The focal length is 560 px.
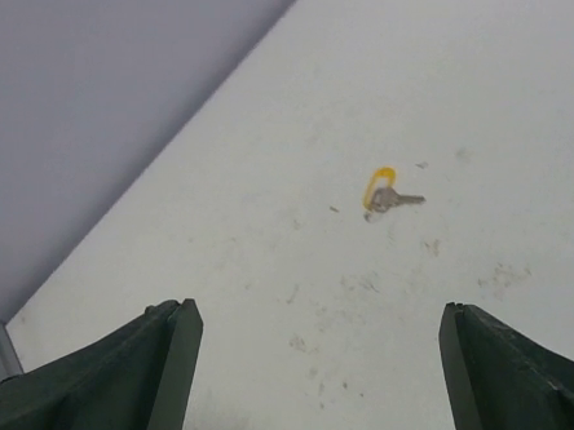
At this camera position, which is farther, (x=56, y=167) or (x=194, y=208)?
(x=56, y=167)

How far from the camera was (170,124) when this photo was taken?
2.838 feet

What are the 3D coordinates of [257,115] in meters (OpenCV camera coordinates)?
(-0.036, -0.128, 0.741)

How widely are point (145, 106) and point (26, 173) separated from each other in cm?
18.5

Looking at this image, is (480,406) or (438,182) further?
(438,182)

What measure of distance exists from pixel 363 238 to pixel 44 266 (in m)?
0.527

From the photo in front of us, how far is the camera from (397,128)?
0.558 m

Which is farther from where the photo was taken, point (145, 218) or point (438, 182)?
point (145, 218)

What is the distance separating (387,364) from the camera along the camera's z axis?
15.54 inches

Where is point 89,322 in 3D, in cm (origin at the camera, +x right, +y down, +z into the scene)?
(-22.8, 12.5, 66.4)

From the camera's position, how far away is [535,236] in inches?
15.29

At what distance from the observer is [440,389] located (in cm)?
35.9

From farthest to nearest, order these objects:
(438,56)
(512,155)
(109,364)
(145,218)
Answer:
(145,218) → (438,56) → (512,155) → (109,364)

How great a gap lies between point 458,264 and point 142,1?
597 millimetres

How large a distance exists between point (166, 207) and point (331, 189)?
263 mm

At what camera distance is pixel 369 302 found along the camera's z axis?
44.0 centimetres

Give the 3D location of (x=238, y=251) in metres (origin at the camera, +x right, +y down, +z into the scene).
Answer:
(-0.049, 0.038, 0.583)

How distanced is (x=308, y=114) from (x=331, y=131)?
2.50 inches

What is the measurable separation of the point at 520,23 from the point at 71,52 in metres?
0.553

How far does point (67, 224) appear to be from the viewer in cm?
82.0

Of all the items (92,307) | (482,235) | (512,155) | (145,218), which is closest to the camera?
(482,235)

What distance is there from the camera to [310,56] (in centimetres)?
76.2

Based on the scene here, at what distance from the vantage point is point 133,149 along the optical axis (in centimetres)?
84.4
